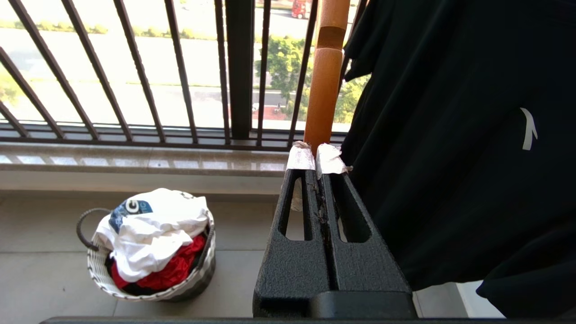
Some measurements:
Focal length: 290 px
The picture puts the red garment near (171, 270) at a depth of 34.7 in.
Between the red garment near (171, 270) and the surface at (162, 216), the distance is 6.5 in.
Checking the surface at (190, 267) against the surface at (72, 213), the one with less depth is the surface at (190, 267).
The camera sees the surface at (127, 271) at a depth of 33.8 in.
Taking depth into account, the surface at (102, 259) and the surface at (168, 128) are 22.2 in apart.
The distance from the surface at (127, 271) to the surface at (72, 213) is 28.9 in.
